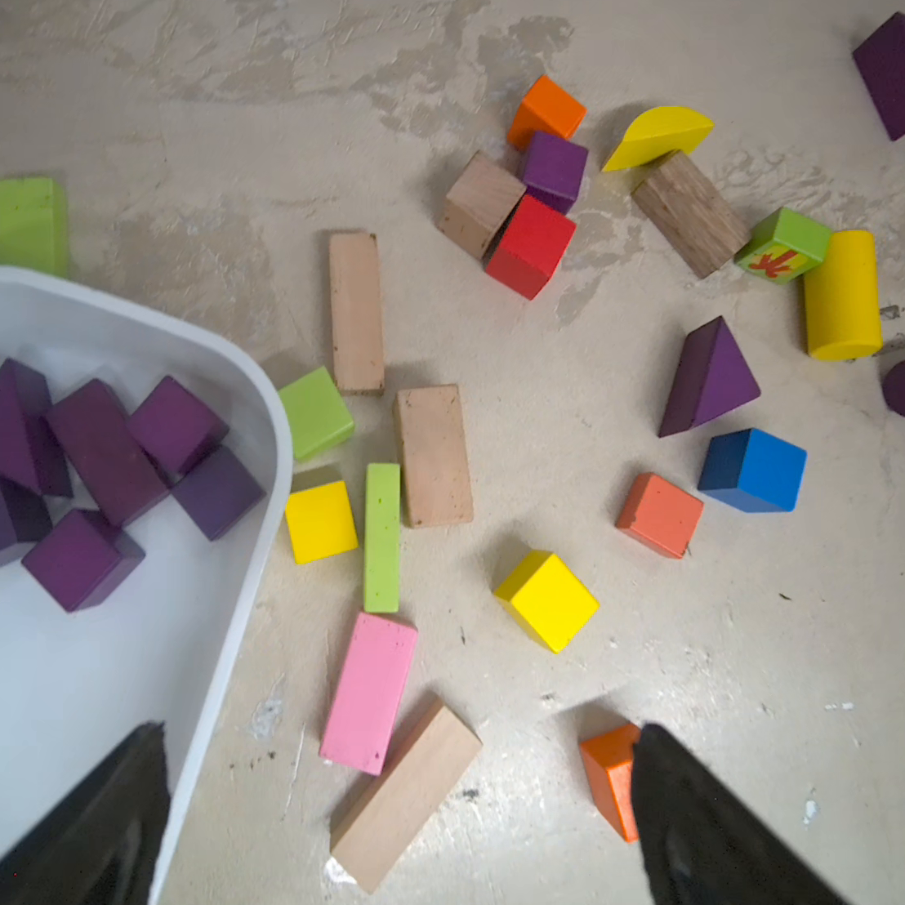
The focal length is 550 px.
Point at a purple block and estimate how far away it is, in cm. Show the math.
Pixel: (6, 439)
Edges: (8, 478), (51, 401)
Apparent span = sqrt((51 - 8)**2 + (478 - 401)**2) = 88 px
True span ~ 3.8 cm
Distance = focal length * true span / apparent span = 550 * 3.8 / 88 = 23.8 cm
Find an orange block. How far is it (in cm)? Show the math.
Pixel: (660, 514)
Edges: (627, 498), (693, 531)
Apparent span = sqrt((693 - 627)**2 + (531 - 498)**2) = 74 px
True span ~ 3.4 cm
Distance = focal length * true span / apparent span = 550 * 3.4 / 74 = 25.3 cm
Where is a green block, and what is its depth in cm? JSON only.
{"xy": [28, 211], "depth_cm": 25.6}
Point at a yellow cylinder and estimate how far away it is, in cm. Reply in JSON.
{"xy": [840, 283], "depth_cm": 27.6}
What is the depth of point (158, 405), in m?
0.23
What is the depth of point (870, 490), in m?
0.29
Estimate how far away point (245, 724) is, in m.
0.25
